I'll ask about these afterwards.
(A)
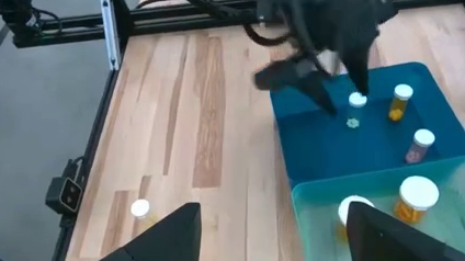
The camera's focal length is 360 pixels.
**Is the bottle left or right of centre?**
right

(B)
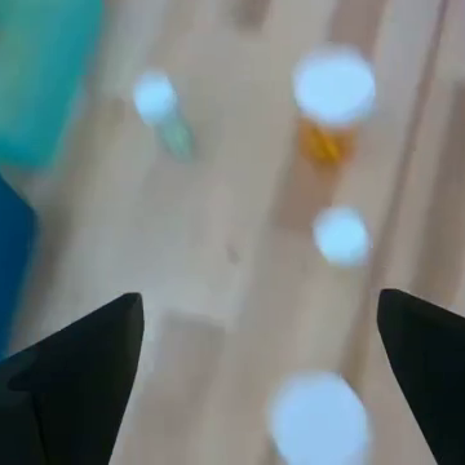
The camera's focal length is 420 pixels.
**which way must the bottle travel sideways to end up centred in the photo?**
right

